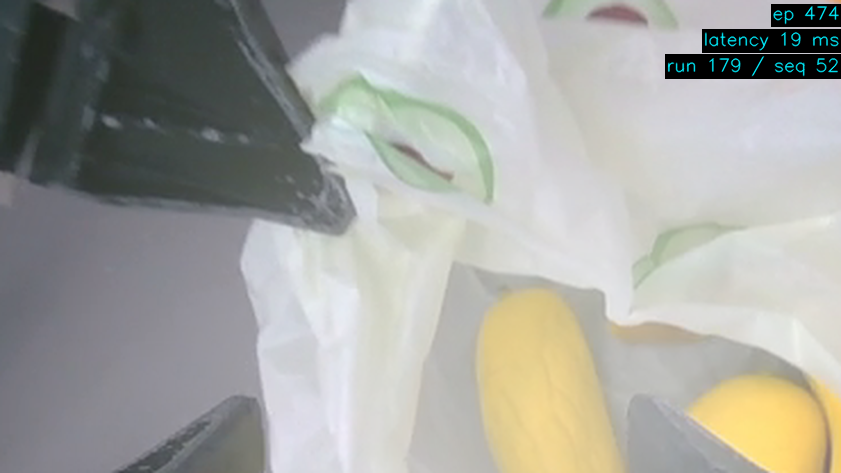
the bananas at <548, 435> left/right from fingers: right 36 mm
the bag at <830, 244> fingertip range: 118 mm
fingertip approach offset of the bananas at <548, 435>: 98 mm
